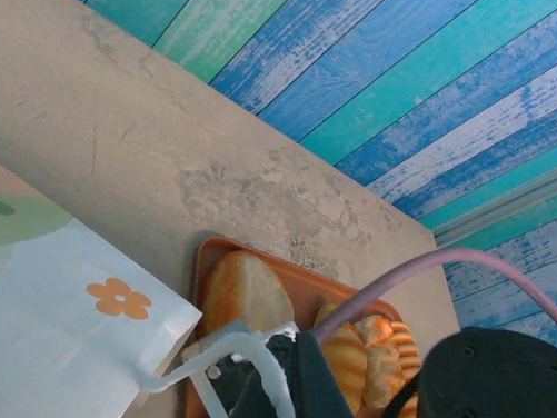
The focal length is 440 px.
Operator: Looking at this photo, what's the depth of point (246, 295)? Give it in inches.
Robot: Around 16.1 inches.
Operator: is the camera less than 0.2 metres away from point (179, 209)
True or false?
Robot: False.
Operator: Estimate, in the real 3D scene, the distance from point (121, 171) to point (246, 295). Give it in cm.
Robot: Around 18.0 centimetres.
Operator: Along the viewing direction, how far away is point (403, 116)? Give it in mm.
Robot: Around 726 millimetres.
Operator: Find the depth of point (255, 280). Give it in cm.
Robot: Around 42.4 centimetres.
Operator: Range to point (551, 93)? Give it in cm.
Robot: Around 70.0 centimetres.
